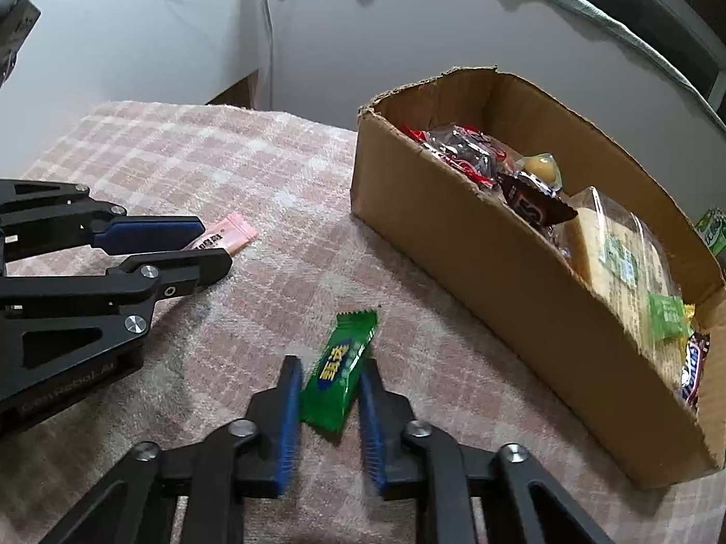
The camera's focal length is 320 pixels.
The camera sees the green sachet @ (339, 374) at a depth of 11.0 centimetres.
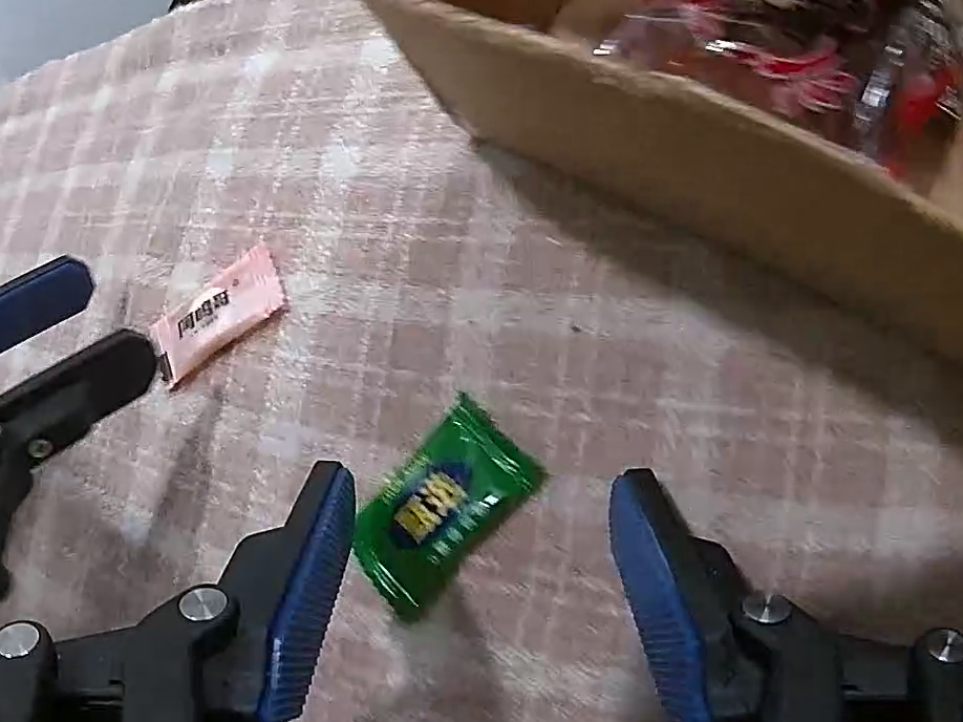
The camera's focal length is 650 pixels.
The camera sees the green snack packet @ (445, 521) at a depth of 13.0 centimetres.
